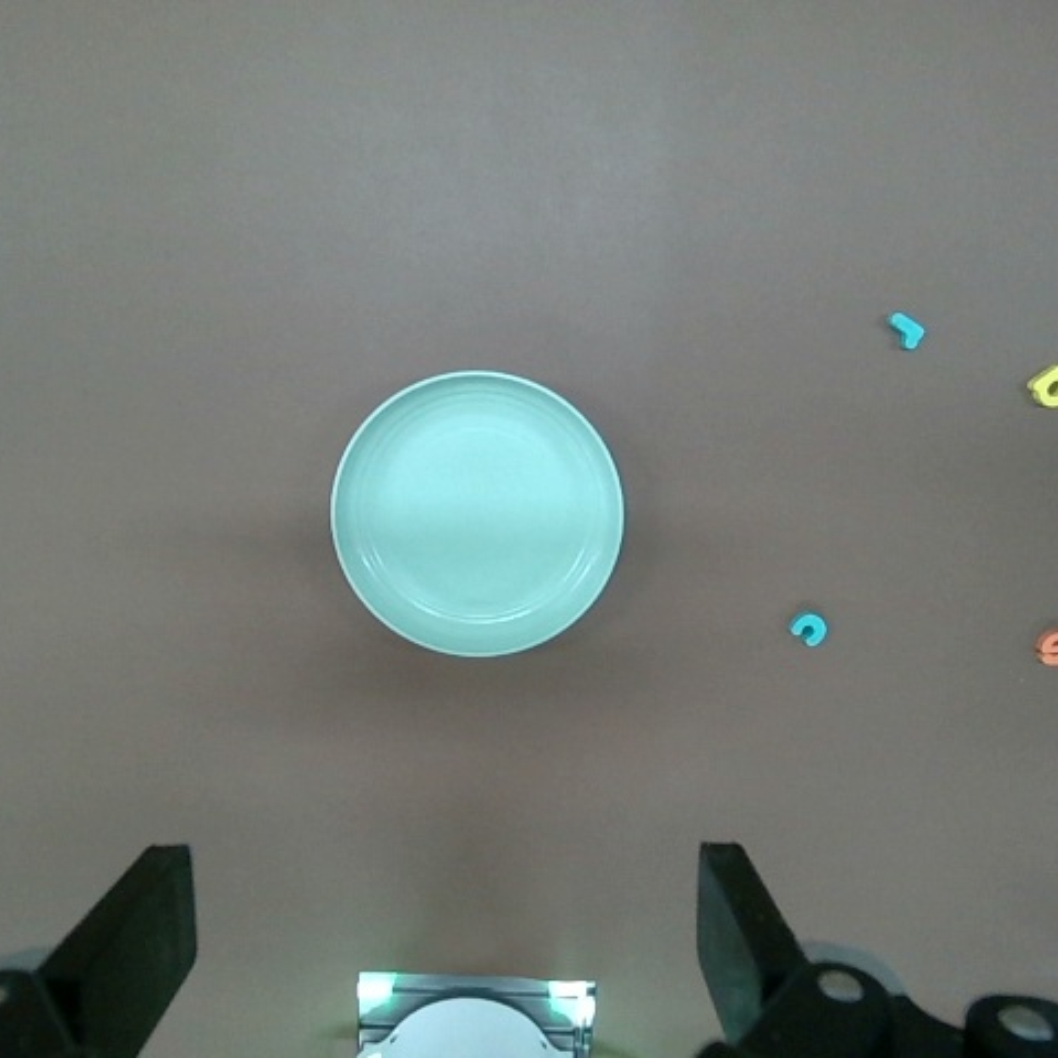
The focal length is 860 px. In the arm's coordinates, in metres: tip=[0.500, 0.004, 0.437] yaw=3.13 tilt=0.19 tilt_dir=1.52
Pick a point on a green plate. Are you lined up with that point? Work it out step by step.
Green plate: pixel (479, 497)
Where the gripper would land: (491, 455)
Error right in the picture ~ -0.009 m
Error up in the picture ~ -0.029 m
Picture right, in the arm's axes = (cos(yaw), sin(yaw)) = (cos(3.13), sin(3.13)) = (-1.000, 0.012)
Picture up, in the arm's axes = (-sin(yaw), cos(yaw)) = (-0.012, -1.000)
Move = error right * picture right + error up * picture up = -0.009 * (-1.000, 0.012) + (-0.029) * (-0.012, -1.000) = (0.009, 0.029) m
New position = tip + move = (0.500, 0.004) + (0.009, 0.029) = (0.509, 0.033) m
Distance to move = sqrt(0.009**2 + 0.029**2) = 0.030 m
Lined up (within 0.02 m)? 0.030 >= 0.02, so no
